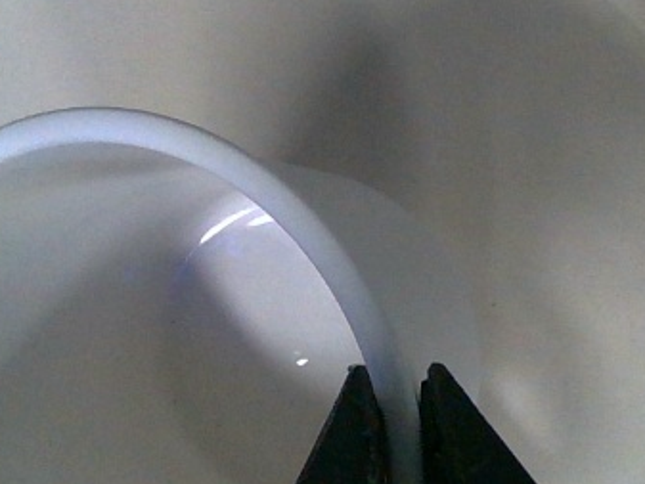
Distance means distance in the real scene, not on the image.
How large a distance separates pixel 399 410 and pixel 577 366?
0.123 meters

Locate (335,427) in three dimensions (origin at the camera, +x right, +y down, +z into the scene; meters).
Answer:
(0.002, 0.021, 0.086)

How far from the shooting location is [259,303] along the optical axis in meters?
0.180

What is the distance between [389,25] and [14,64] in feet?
0.381

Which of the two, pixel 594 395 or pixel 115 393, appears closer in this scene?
pixel 115 393

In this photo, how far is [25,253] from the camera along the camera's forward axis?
132 mm

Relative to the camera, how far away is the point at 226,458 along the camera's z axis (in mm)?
177

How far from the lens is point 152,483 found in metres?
0.162

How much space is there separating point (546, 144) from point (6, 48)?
0.543ft

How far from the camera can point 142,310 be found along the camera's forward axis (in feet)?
0.570

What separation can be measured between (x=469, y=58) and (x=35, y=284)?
131mm

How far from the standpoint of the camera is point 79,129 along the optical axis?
96 millimetres

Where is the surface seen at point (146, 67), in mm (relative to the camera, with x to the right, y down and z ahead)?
(-52, -52, 227)

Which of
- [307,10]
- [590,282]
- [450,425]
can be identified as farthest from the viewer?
[307,10]

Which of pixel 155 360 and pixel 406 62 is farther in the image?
pixel 406 62

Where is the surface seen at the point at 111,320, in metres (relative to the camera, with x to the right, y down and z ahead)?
(-0.045, 0.017, 0.166)

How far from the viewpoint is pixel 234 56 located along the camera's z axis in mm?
223

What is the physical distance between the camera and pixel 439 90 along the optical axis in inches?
8.33

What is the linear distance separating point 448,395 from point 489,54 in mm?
141

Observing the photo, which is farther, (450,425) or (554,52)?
(554,52)

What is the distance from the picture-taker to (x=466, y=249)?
0.205m

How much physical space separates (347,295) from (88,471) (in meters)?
0.089

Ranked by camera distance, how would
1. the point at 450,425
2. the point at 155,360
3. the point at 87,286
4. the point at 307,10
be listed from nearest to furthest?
1. the point at 450,425
2. the point at 87,286
3. the point at 155,360
4. the point at 307,10
